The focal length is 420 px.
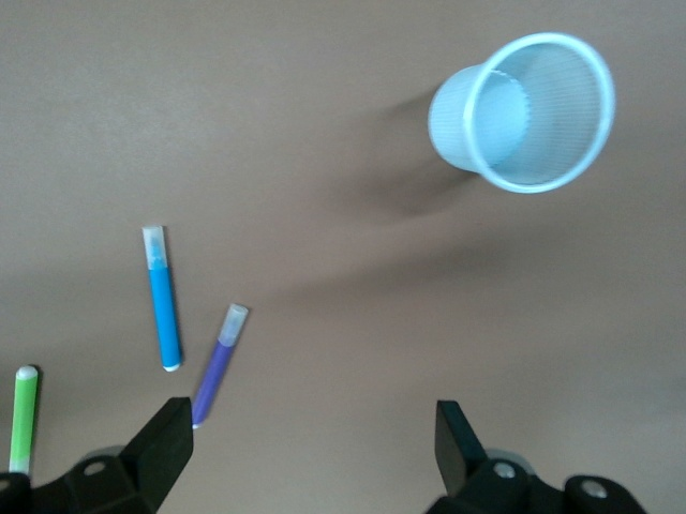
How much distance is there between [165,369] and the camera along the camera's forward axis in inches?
15.25

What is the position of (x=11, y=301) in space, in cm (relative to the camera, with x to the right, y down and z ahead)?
(-29.3, 3.8, 36.0)

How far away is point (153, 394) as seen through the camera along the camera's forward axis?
39.4 centimetres

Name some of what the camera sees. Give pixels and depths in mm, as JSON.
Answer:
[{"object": "upright pale blue cup", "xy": [524, 112], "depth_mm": 333}, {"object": "lime-green marker", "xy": [20, 418], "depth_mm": 383}, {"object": "purple marker", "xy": [219, 364], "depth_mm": 378}, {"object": "blue marker", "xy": [161, 299], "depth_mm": 355}]

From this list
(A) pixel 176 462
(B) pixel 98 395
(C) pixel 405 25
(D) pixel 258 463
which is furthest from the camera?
(D) pixel 258 463

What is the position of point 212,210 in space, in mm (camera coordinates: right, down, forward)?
(-111, -40, 347)

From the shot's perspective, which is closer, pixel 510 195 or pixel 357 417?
pixel 510 195

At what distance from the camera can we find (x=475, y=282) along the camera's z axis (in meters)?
0.379

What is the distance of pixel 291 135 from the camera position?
0.333 metres

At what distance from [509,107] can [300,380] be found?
30.3cm

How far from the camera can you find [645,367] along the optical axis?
0.416 meters

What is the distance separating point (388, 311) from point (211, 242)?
168mm

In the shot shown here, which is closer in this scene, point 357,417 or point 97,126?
point 97,126

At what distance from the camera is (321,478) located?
433 millimetres

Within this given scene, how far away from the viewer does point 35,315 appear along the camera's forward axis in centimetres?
36.5

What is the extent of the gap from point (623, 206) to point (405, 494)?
36.2 cm

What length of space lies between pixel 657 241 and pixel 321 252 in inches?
12.16

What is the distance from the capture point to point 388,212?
0.355 metres
